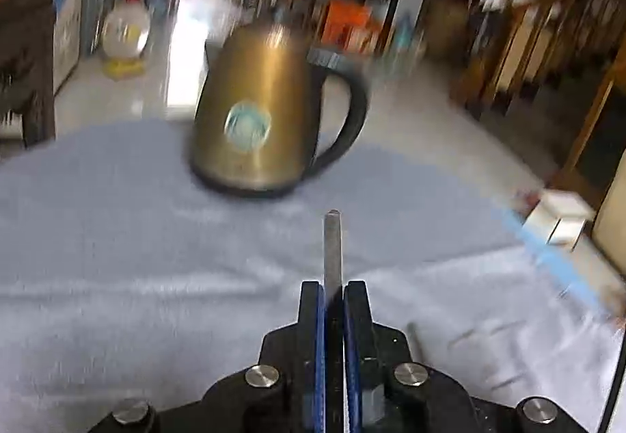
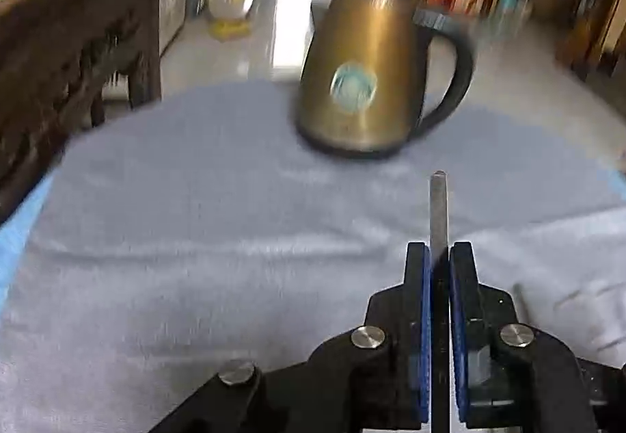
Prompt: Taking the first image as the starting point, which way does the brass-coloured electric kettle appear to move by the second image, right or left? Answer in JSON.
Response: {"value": "right"}

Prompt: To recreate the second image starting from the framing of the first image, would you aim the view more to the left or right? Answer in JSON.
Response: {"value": "left"}

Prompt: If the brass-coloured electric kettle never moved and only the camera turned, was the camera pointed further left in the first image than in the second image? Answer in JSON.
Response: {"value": "no"}

